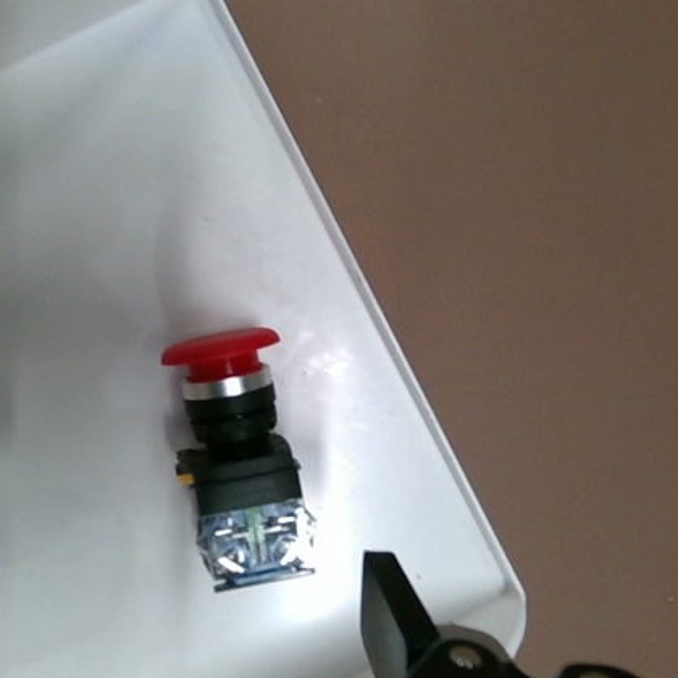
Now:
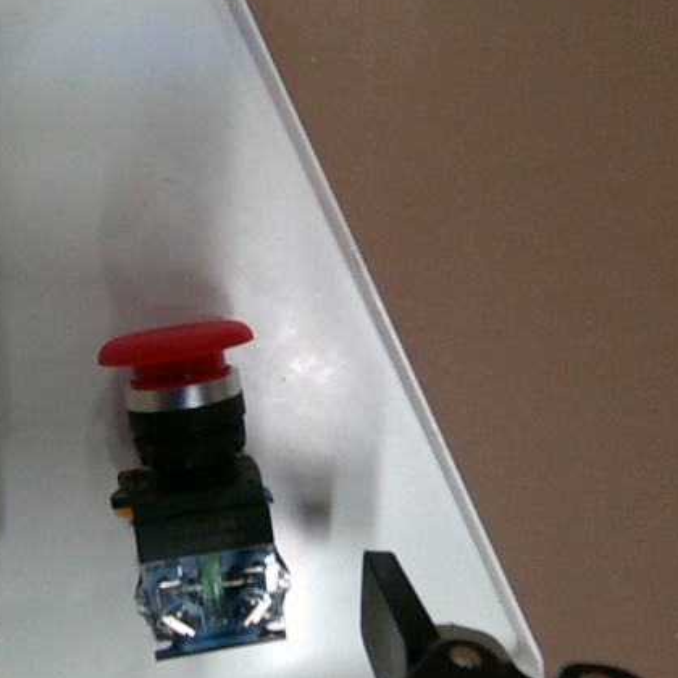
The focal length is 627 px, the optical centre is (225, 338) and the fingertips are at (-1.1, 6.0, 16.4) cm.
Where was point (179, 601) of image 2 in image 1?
[231, 545]
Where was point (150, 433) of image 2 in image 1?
[203, 416]
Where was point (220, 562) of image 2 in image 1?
[261, 514]
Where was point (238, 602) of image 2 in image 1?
[276, 545]
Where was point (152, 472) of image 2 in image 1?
[206, 448]
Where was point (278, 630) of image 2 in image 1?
[309, 568]
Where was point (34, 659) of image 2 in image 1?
[114, 594]
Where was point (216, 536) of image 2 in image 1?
[258, 494]
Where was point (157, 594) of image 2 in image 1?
[213, 540]
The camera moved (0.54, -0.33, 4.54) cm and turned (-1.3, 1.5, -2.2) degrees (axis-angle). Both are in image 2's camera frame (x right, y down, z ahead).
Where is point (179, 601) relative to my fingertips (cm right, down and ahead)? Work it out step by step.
In image 1: (231, 545)
Lens distortion: small
Without the rotation = (231, 545) rotated by (1.3, -1.5, 2.2) degrees = (207, 529)
Parallax in y = 529 − 601 = -72 px
Pixels from centre = 529 − 338 = 191 px
Depth = (focal length × move down − pixels from centre × move ahead) ÷ parallax = (627 × (-0.33) − 191 × 4.54) ÷ (-72) = (-206.91 − 867.14) ÷ (-72) = -1074.05 ÷ (-72) = 14.9 cm
Right of the camera = (x − centre x) × depth ÷ focal length = (179 − 225) × 14.9 ÷ 627 = -1.1 cm
Down from the camera = (y − centre y) × depth ÷ focal length = (601 − 338) × 14.9 ÷ 627 = 6.2 cm
From the fingertips = (right, down, depth) − fingertips = (-1.1, 6.2, 14.9) − (-1.1, 6.0, 16.4) = (0.0, 0.2, -1.5) cm
Between the fingers? yes
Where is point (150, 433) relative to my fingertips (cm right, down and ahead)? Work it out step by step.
In image 1: (203, 416)
Lens distortion: small
Without the rotation = (203, 416) rotated by (1.3, -1.5, 2.2) degrees = (184, 400)
Parallax in x = 184 − 150 = 34 px
Pixels from centre = 184 − 225 = -41 px
Depth = (focal length × move right − pixels from centre × move ahead) ÷ parallax = (627 × 0.54 − (-41) × 4.54) ÷ 34 = (338.58 − (-186.14)) ÷ 34 = 524.72 ÷ 34 = 15.4 cm
Right of the camera = (x − centre x) × depth ÷ focal length = (150 − 225) × 15.4 ÷ 627 = -1.8 cm
Down from the camera = (y − centre y) × depth ÷ focal length = (433 − 338) × 15.4 ÷ 627 = 2.3 cm
From the fingertips = (right, down, depth) − fingertips = (-1.8, 2.3, 15.4) − (-1.1, 6.0, 16.4) = (-0.7, -3.7, -1.0) cm
Between the fingers? no
